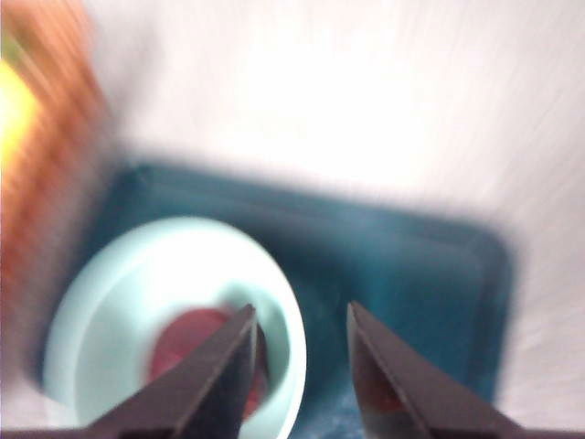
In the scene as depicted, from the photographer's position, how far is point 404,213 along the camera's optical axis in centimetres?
23.6

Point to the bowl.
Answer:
(138,303)

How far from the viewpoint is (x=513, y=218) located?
0.739 ft

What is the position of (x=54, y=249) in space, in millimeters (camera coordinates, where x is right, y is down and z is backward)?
(-168, 21, -283)

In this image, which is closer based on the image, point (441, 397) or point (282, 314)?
point (441, 397)

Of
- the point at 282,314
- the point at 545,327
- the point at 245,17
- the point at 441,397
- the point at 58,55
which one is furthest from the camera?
the point at 245,17

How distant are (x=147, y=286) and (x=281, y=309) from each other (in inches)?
3.31

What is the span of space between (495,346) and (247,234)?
148 millimetres

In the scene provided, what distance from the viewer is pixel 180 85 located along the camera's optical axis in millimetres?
303

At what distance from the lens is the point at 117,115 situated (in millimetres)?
306

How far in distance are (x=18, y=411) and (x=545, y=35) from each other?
0.399 meters

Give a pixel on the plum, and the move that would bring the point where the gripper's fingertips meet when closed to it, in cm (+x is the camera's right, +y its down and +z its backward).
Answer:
[180, 339], offset (-5.6, 2.7, -6.8)

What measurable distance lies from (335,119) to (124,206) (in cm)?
15.2

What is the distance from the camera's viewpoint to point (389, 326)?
8.62 inches

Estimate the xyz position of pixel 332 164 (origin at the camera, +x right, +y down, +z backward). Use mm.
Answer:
(20, -34, -258)

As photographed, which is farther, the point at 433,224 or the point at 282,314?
the point at 433,224

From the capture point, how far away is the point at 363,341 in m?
0.098

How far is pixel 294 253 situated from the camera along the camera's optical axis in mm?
243

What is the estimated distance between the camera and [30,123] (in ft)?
0.836
